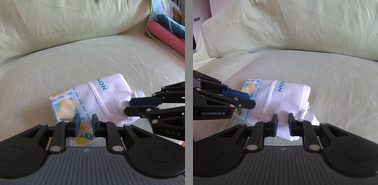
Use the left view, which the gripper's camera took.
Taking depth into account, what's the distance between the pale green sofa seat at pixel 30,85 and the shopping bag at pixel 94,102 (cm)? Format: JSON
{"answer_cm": 21.2}
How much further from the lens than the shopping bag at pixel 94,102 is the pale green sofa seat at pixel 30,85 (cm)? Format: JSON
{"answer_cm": 10.1}
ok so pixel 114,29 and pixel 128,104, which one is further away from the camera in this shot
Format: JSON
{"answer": "pixel 114,29"}
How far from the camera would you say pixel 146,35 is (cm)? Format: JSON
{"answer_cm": 61.4}
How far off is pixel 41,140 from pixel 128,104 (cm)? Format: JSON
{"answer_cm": 14.2}
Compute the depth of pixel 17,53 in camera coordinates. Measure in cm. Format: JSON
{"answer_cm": 40.0}
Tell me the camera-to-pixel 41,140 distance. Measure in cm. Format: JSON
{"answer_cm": 6.9}
